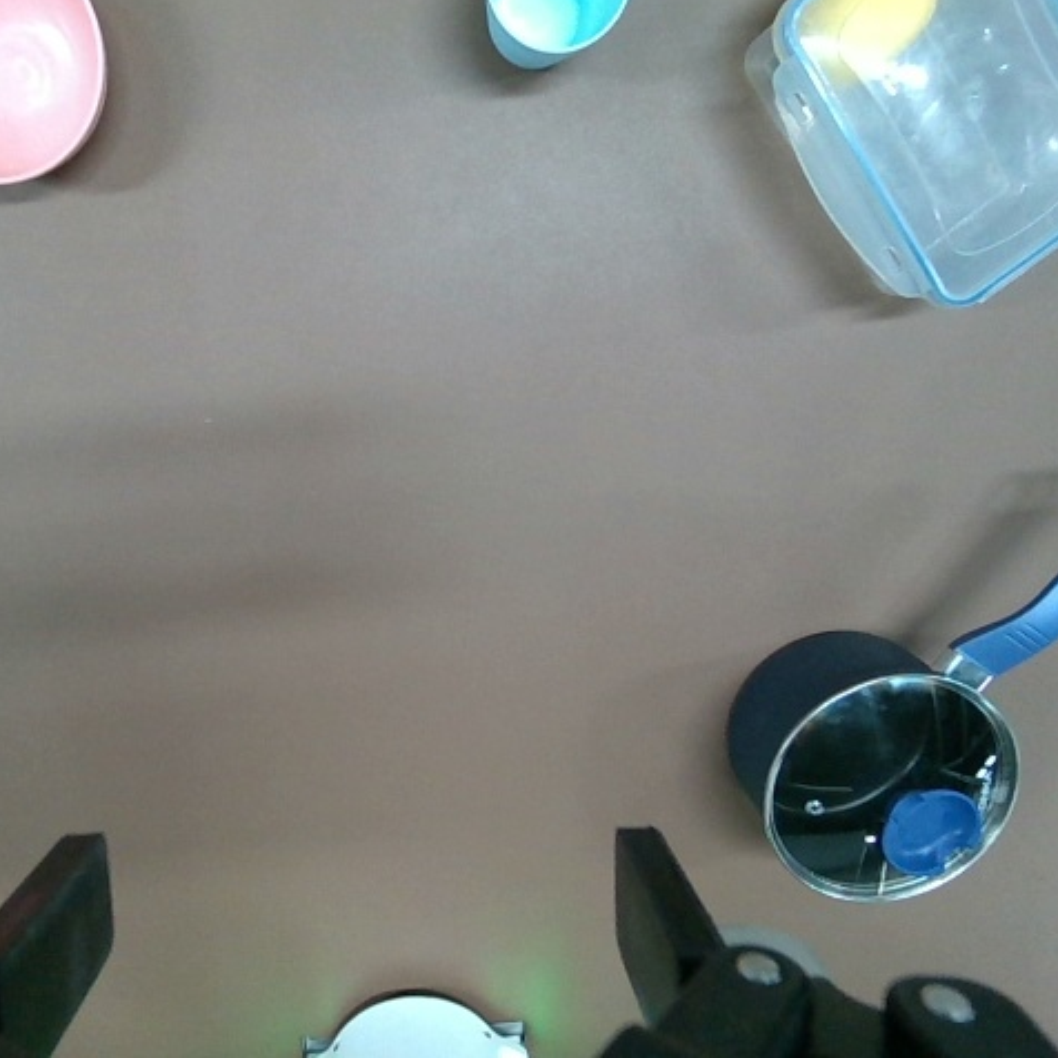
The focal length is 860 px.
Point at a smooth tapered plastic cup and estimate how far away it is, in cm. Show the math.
Pixel: (539, 30)
Edges: (490, 30), (607, 30)
Size in pixels = 607 - 490 = 117 px
Real size ~ 6.6 cm
Distance = focal length * real size / size in pixels = 860 * 6.6 / 117 = 48.5 cm
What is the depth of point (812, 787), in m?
0.625
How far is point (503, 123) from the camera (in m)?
0.529
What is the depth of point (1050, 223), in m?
0.495
